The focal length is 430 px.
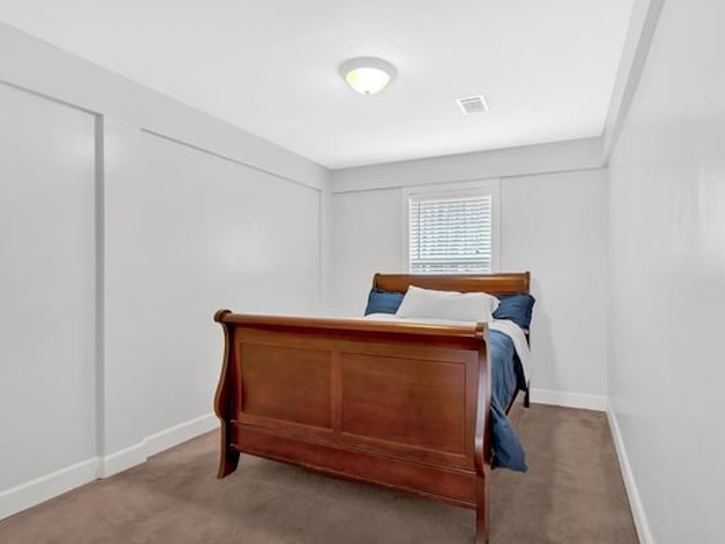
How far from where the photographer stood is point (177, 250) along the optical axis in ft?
10.3

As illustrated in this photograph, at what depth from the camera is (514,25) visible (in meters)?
2.05

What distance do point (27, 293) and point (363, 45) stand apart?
2153 mm

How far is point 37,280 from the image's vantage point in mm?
2343

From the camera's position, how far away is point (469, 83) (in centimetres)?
269

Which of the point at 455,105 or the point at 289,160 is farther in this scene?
the point at 289,160

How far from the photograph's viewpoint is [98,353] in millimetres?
2624

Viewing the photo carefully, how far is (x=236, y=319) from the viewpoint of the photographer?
2.51m

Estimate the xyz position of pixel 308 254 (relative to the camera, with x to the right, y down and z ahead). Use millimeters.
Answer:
(-561, -187, 4594)

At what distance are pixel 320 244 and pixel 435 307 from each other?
5.69 ft

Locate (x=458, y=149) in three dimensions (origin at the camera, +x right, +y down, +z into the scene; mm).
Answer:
(918, -1166, 4081)

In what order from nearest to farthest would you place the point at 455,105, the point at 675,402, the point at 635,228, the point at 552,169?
the point at 675,402 < the point at 635,228 < the point at 455,105 < the point at 552,169

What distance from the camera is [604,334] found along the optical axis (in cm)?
364

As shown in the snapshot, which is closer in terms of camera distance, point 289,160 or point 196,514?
point 196,514

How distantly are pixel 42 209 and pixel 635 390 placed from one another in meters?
3.16

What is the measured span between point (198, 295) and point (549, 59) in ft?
9.20

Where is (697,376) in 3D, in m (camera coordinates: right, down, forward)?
(0.89, 0.28, 1.11)

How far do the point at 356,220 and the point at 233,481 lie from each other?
119 inches

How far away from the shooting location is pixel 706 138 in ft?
3.37

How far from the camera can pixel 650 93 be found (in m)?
1.70

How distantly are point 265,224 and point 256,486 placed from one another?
2289 mm

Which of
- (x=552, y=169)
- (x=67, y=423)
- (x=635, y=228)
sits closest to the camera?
(x=635, y=228)

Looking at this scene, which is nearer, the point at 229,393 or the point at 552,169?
the point at 229,393
